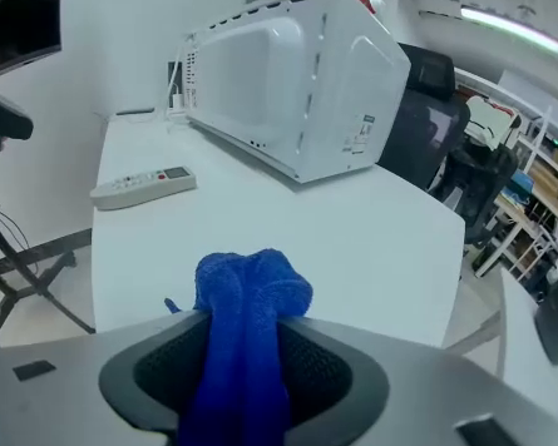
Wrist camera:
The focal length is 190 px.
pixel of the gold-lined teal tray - No gold-lined teal tray in view.
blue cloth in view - Yes.
